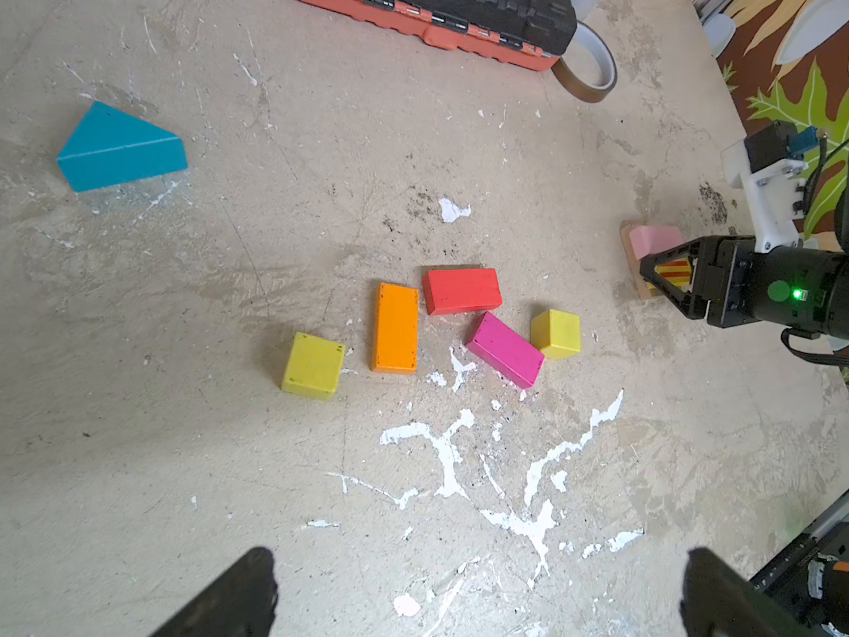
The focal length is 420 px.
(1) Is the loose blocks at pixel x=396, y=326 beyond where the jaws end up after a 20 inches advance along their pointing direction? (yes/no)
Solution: No
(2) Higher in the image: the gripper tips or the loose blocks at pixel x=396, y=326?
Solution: The loose blocks at pixel x=396, y=326
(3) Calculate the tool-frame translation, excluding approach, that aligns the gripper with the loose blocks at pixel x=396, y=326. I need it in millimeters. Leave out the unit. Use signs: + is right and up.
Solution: (-54, -35)
